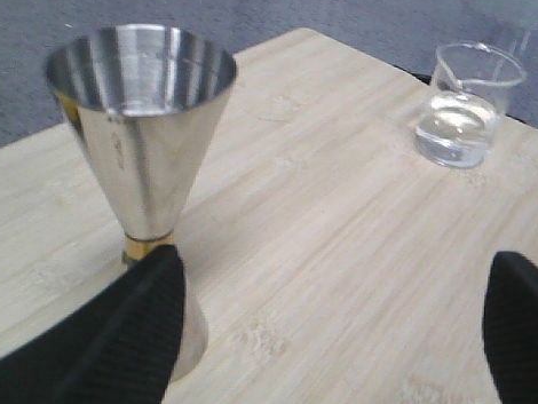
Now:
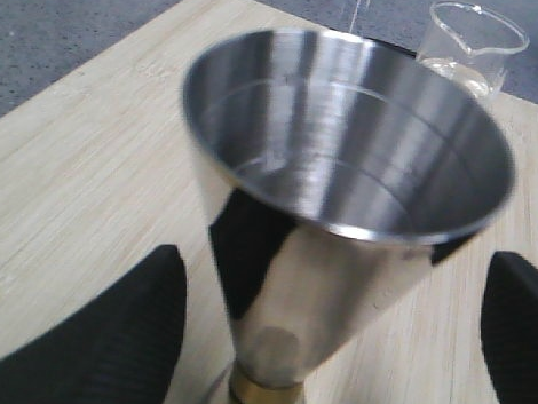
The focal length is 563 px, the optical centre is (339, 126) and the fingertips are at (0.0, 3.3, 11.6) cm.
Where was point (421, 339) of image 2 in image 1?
[339, 292]
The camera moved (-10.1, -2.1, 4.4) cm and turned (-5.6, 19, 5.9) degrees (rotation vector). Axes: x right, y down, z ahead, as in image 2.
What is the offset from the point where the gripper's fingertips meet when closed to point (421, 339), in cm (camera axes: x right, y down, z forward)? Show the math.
In image 1: (339, 292)
Lens distortion: small
With the camera's turn undone = (339, 292) rotated by (5.6, -19, -5.9) degrees = (163, 249)
Shift in x = 163 - 421 = -258 px
Pixels from centre = 163 - 339 = -176 px
Depth = (focal length * move right - pixels from centre * move ahead) / shift = (563 * (-10.1) - (-176) * 4.4) / (-258) = (-5686.3 - (-774.4)) / (-258) = -4911.9 / (-258) = 19.0 cm
Right of the camera = (x - centre x) * depth / focal length = (421 - 339) * 19.0 / 563 = 2.8 cm
Down from the camera = (y - centre y) * depth / focal length = (339 - 126) * 19.0 / 563 = 7.2 cm
From the fingertips = (right, down, depth) - fingertips = (2.8, 7.2, 19.0) - (0.0, 3.3, 11.6) = (2.8, 3.9, 7.4) cm
Is that point where the fingertips would close? no
